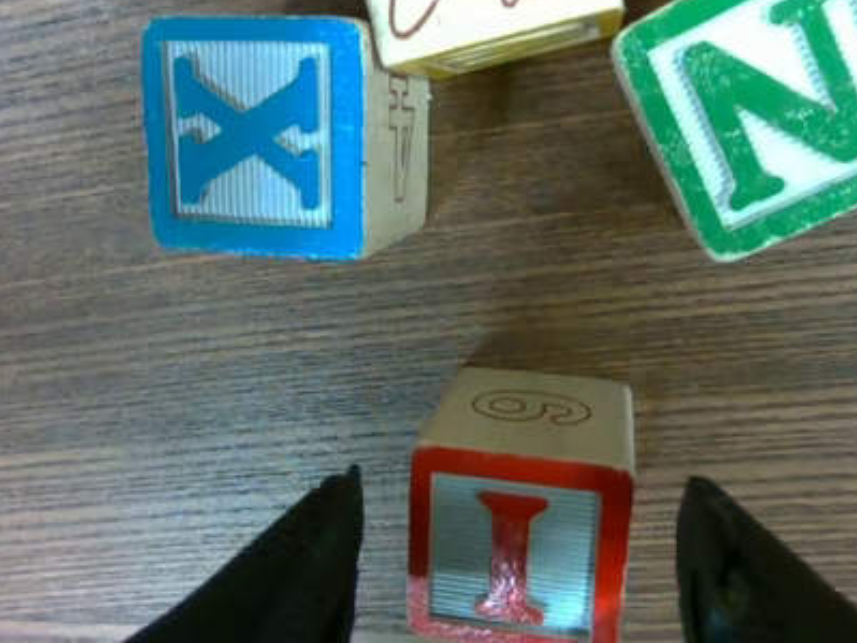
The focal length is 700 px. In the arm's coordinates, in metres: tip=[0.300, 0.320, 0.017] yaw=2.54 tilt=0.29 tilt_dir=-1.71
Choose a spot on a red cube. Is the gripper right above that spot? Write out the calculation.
Red cube: at (523, 515)
Going straight down, the gripper lands at: (518, 509)
Error right in the picture ≈ 0.001 m
Error up in the picture ≈ 0.002 m
Picture right, in the arm's axes = (cos(yaw), sin(yaw)) = (cos(2.54), sin(2.54)) = (-0.824, 0.566)
Picture up, in the arm's axes = (-sin(yaw), cos(yaw)) = (-0.566, -0.824)
Move = error right × picture right + error up × picture up = 0.001 × (-0.824, 0.566) + 0.002 × (-0.566, -0.824) = (-0.002, -0.001) m
New position = tip + move = (0.300, 0.320) + (-0.002, -0.001) = (0.298, 0.319) m
Length of the move = √((-0.002)² + (-0.001)²) = 0.002 m
Lined up (within 0.02 m)? 0.002 < 0.02, so yes
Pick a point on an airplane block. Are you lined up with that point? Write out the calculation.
Airplane block: at (482, 31)
Going straight down, the gripper lands at: (518, 509)
Error right in the picture ≈ -0.004 m
Error up in the picture ≈ 0.063 m
Picture right, in the arm's axes = (cos(yaw), sin(yaw)) = (cos(2.54), sin(2.54)) = (-0.824, 0.566)
Picture up, in the arm's axes = (-sin(yaw), cos(yaw)) = (-0.566, -0.824)
Move = error right × picture right + error up × picture up = -0.004 × (-0.824, 0.566) + 0.063 × (-0.566, -0.824) = (-0.032, -0.054) m
New position = tip + move = (0.300, 0.320) + (-0.032, -0.054) = (0.268, 0.266) m
Length of the move = √((-0.032)² + (-0.054)²) = 0.063 m
Lined up (within 0.02 m)? 0.063 ≥ 0.02, so no
